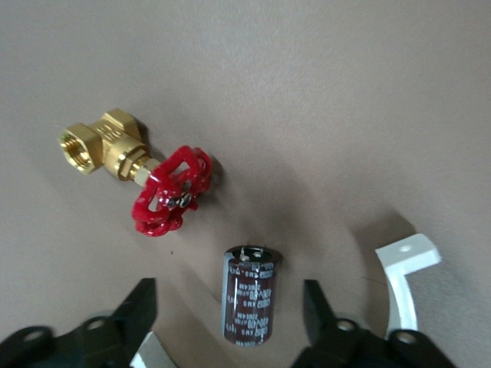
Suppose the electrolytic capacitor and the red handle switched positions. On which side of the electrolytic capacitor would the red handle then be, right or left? Right.
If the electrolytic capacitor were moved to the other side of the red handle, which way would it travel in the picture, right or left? Left.
